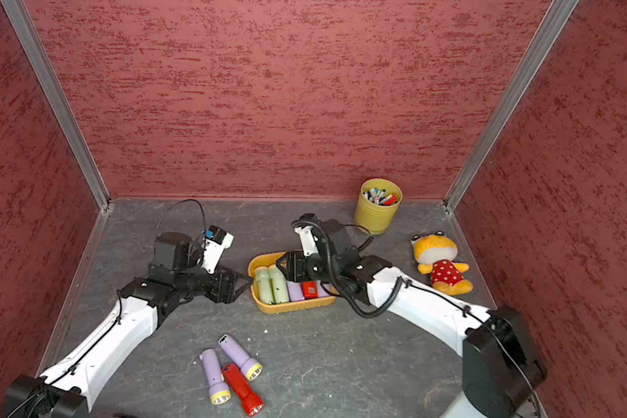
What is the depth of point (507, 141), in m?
1.002
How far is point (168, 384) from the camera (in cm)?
85.7
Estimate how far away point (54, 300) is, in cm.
98.6
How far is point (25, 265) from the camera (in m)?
0.861
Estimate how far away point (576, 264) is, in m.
0.780
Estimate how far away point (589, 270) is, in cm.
75.1
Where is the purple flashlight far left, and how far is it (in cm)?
(219, 392), 80.7 cm
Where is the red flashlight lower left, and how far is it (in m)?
(252, 402), 0.801 m
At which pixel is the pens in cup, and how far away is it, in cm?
(380, 197), 110.2 cm
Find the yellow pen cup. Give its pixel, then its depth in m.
(377, 207), 1.036 m
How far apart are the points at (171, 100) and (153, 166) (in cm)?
24.8
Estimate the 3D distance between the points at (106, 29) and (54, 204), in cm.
46.5
